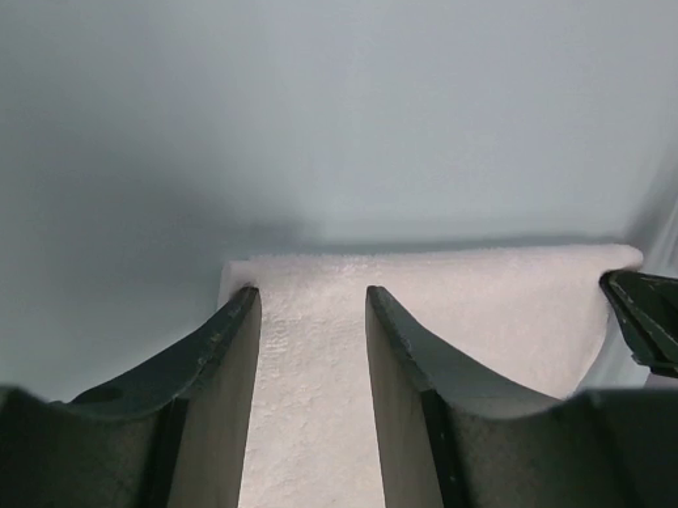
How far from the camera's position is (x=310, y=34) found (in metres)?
0.130

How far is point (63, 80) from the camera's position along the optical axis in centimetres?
9.5

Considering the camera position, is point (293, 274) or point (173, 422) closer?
point (173, 422)

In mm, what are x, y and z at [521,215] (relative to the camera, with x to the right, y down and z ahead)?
(89, -19, 253)

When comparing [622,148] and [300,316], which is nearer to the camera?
[300,316]

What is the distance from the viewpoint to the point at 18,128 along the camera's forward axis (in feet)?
0.306

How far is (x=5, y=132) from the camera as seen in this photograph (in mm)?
92

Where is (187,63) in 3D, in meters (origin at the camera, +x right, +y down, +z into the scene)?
(-0.034, -0.043, 0.111)

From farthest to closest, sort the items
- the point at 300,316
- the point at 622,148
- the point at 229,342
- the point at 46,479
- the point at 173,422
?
the point at 622,148 > the point at 300,316 > the point at 229,342 > the point at 173,422 > the point at 46,479

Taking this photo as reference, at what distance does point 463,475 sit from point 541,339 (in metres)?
0.313

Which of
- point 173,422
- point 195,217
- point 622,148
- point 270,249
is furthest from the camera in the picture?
point 622,148

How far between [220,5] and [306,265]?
8.1cm

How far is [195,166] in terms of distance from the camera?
0.122 metres

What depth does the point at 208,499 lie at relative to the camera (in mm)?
80

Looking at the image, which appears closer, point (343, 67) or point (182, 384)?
point (182, 384)

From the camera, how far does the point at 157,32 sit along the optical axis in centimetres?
10.4

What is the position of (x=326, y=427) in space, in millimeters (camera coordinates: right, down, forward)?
(-5, 69, 205)

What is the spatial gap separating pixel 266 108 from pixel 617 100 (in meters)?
0.240

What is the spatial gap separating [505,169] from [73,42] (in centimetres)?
18.0

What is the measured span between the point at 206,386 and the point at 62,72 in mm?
67

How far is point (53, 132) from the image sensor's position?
98 mm

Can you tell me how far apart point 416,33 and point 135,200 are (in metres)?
0.100

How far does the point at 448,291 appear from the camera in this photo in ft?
0.772
